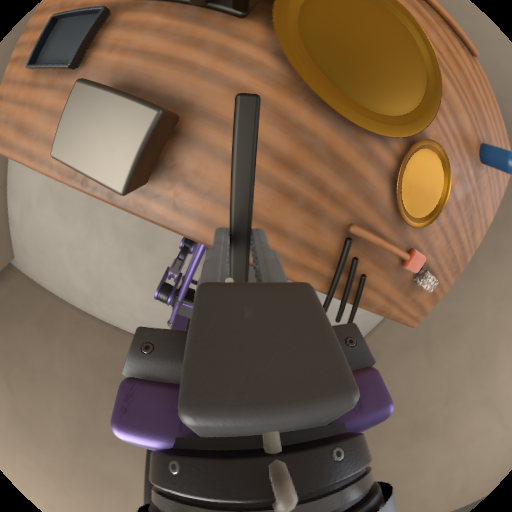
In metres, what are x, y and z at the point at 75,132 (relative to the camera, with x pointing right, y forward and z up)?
(-0.228, 0.145, 0.156)

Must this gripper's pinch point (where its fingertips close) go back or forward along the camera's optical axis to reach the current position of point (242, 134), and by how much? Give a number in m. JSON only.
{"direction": "back", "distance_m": 0.048}

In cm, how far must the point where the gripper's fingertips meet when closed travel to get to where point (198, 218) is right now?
17.1

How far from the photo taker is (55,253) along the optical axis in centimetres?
107.7

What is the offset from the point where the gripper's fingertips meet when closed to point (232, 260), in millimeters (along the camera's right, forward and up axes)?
(-7, 4, -20)

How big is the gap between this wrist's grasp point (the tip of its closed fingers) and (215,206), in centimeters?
15.9

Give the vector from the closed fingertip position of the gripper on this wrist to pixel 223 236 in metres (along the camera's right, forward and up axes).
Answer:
(-0.010, -0.022, -0.002)

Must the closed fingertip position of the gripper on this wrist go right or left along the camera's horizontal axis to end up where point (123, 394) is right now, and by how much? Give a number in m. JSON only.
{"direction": "left", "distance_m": 0.022}

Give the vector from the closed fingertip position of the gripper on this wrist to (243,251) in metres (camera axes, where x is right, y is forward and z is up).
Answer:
(0.003, 0.000, -0.012)

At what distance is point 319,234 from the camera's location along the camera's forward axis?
34.8 centimetres

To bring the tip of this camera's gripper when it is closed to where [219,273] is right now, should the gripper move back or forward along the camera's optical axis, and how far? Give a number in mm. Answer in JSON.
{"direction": "back", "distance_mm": 62}

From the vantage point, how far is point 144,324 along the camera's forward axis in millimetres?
1536

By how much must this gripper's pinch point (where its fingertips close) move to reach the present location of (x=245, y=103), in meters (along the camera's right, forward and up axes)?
(0.006, -0.059, 0.086)

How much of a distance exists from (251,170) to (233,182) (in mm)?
16

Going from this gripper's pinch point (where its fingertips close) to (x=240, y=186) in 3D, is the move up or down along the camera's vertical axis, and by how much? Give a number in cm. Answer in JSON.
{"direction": "up", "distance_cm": 3.4}

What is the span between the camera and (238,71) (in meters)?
0.198

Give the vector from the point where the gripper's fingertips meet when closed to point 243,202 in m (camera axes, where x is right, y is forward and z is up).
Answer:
(0.004, -0.022, 0.024)

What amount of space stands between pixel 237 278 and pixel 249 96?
149 millimetres

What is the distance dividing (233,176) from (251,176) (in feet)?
0.042

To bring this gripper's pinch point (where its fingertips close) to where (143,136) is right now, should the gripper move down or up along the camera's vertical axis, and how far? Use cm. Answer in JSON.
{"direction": "up", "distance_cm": 11.7}
